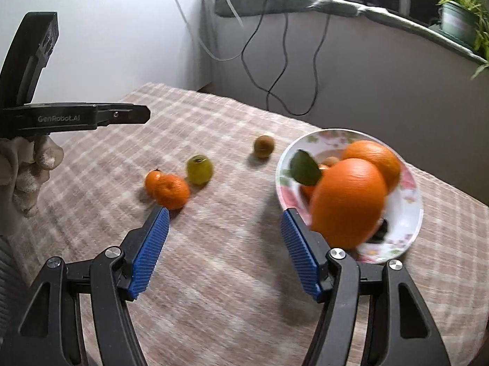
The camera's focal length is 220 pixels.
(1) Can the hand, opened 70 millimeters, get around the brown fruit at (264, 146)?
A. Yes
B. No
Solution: A
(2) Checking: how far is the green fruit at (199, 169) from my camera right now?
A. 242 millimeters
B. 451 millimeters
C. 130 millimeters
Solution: A
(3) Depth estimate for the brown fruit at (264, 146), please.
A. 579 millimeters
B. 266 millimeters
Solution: B
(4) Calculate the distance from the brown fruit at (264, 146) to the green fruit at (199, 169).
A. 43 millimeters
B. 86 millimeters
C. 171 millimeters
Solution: B
